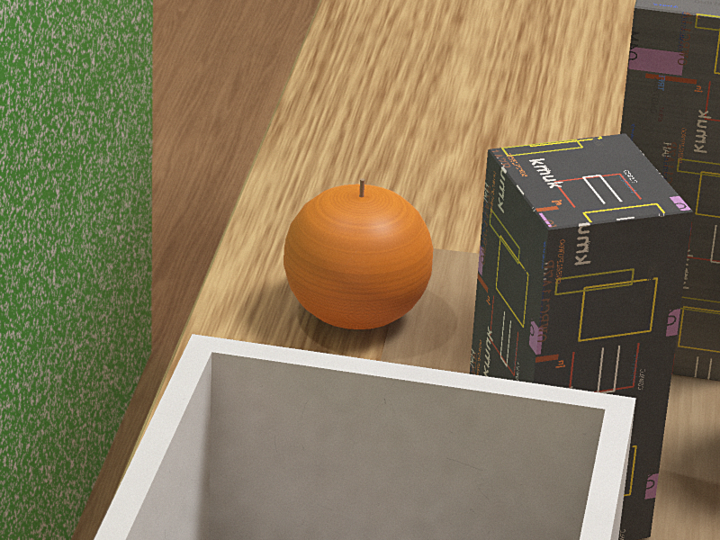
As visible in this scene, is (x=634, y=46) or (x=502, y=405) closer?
(x=502, y=405)

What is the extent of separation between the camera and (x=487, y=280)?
46.31 inches

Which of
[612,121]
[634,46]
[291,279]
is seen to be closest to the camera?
[634,46]

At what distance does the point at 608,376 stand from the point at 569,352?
0.088ft

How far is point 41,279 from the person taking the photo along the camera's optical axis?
2.071 meters

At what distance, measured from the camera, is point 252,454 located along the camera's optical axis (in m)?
1.133

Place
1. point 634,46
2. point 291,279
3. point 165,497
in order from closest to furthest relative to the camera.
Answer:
point 165,497 < point 634,46 < point 291,279

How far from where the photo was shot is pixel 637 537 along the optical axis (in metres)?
1.203

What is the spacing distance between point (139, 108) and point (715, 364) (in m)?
1.147

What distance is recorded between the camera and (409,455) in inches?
43.98

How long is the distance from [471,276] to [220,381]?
322mm

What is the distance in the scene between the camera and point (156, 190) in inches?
113.18

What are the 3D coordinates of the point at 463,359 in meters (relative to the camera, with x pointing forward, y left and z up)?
(1.335, -0.056, -0.048)

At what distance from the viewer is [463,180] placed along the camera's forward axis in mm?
1506

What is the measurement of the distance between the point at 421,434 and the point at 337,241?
224mm

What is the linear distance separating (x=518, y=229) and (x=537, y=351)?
5.5 cm

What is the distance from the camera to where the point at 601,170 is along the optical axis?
3.741ft

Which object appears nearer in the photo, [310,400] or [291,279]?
[310,400]

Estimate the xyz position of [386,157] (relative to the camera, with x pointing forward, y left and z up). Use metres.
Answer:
(1.527, -0.016, 0.069)

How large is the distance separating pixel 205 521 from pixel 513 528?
14.2cm

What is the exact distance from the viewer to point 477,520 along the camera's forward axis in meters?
1.128

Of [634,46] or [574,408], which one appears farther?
[634,46]

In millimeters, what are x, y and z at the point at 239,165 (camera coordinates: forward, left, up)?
(2936, 141, 123)
